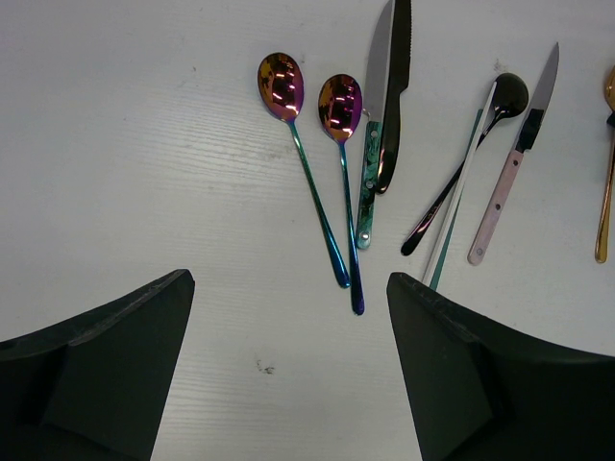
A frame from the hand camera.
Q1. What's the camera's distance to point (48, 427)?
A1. Looks like 0.068 m.

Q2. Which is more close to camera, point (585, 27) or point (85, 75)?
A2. I'd say point (85, 75).

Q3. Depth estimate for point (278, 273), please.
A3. It's about 0.324 m away.

